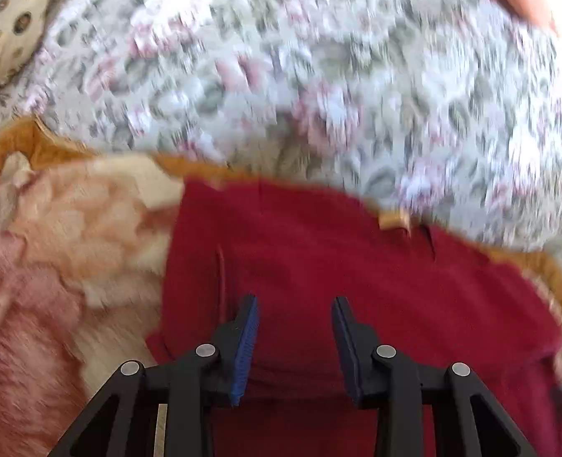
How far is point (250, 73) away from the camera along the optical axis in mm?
252

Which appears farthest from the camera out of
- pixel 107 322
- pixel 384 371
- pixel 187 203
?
pixel 187 203

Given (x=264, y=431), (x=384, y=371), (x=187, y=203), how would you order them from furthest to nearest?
1. (x=187, y=203)
2. (x=264, y=431)
3. (x=384, y=371)

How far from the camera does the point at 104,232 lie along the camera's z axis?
0.551 feet

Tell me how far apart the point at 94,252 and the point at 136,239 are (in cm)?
3.5

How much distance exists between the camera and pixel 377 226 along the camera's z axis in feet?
0.877

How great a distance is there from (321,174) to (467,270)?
20.7 centimetres

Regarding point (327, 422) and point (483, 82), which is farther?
point (483, 82)

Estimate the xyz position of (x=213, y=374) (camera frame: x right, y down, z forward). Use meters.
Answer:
(-0.022, 0.045, 0.070)

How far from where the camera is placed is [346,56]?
250 millimetres

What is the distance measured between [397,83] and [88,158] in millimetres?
412

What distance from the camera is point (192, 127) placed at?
27.1 cm

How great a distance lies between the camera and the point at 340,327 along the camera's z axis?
0.325 ft

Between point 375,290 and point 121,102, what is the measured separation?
1.151ft

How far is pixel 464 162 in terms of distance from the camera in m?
0.286

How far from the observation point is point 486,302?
19.3 centimetres

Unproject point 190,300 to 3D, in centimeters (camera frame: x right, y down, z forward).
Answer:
(-5.1, 3.9, 13.2)

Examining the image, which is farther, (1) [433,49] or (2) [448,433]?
(1) [433,49]

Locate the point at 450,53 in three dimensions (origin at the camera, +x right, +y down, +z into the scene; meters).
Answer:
(0.239, -0.261, 0.244)

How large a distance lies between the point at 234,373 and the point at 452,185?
356mm

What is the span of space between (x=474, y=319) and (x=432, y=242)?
112 mm

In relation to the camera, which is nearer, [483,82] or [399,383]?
[399,383]

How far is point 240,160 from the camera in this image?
0.289m
